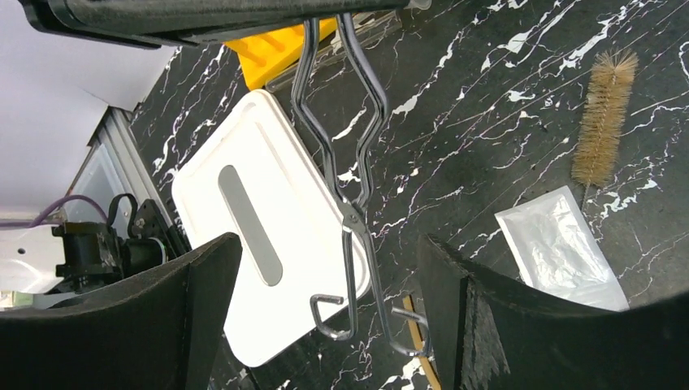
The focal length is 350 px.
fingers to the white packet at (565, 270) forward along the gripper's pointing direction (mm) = 44
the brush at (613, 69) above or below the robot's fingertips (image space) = above
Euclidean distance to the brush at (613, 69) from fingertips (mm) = 249
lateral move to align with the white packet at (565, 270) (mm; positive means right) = 176
